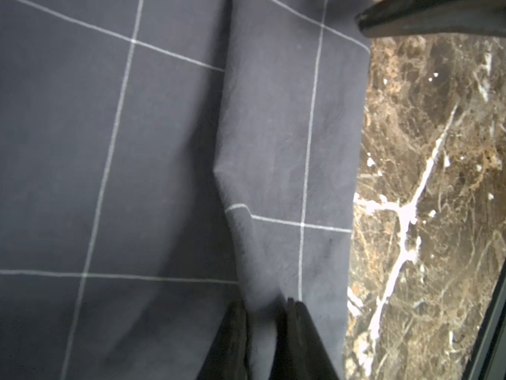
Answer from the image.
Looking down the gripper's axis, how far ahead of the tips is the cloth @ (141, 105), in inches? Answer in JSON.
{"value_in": 1.8}
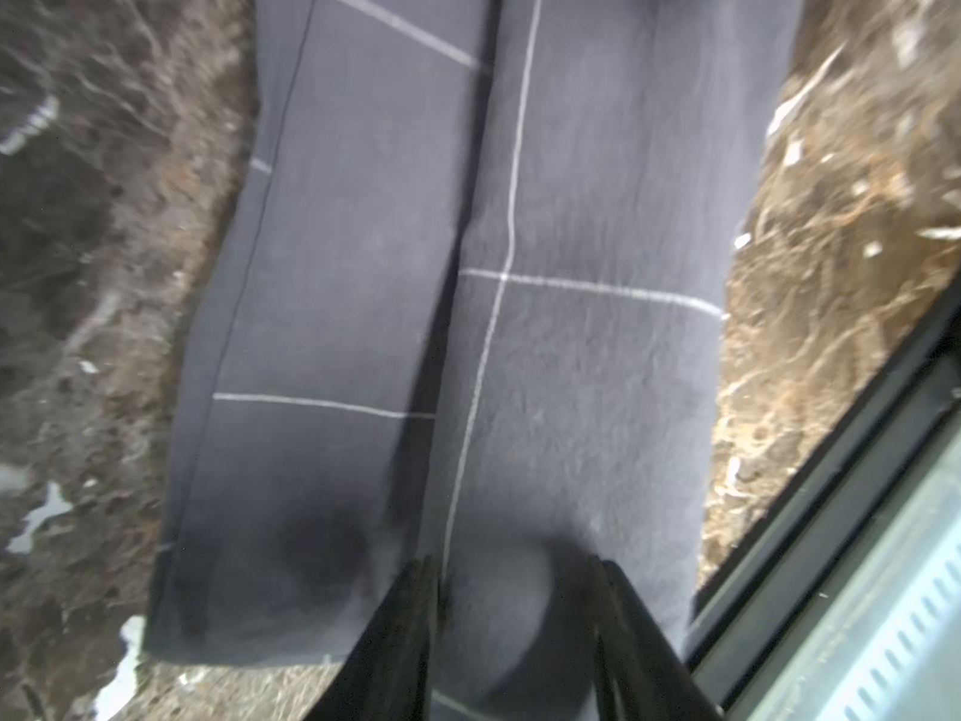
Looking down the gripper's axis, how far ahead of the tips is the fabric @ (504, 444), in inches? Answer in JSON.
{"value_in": 0.6}
